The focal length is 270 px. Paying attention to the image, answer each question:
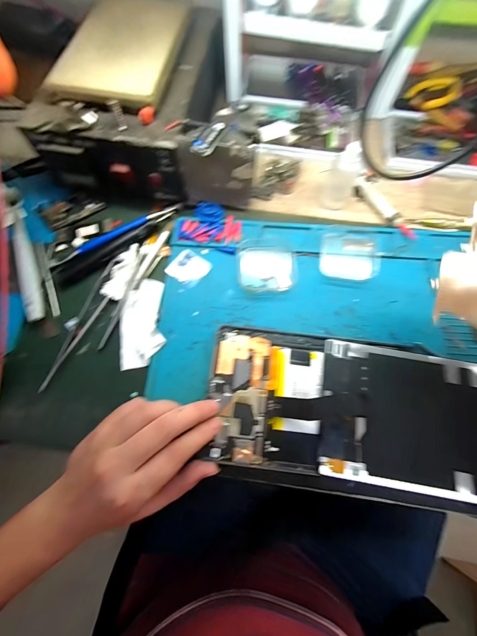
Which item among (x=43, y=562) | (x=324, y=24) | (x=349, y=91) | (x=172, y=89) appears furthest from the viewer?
(x=349, y=91)

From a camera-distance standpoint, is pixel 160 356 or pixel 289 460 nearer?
pixel 289 460

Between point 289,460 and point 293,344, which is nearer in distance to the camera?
point 289,460

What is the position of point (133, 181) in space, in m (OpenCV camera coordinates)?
(-0.121, -0.158, 0.309)

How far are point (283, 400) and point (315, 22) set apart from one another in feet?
1.470

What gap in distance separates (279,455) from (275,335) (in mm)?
112

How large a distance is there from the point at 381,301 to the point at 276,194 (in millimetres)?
192

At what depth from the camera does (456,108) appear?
1.202 ft

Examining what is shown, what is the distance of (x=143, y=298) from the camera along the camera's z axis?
29.6 centimetres

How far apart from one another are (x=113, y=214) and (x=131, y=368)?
0.197 meters

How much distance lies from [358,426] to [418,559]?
0.355 meters

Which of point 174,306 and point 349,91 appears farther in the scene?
point 349,91

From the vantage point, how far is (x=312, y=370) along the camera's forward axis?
0.270m

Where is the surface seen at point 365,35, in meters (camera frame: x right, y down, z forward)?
(0.155, -0.345, 0.317)

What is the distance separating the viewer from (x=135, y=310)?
0.291 m

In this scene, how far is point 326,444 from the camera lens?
0.242 m

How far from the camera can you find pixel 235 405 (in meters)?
0.258

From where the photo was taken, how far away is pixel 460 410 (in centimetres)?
25.4

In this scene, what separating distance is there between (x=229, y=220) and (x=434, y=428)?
1.004ft

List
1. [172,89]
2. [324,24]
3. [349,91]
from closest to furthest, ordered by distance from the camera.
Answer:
[172,89] → [324,24] → [349,91]

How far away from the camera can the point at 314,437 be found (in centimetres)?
24.5

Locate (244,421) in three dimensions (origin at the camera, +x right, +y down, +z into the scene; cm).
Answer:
(0.6, 9.6, 25.3)

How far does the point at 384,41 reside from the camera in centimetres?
31.8
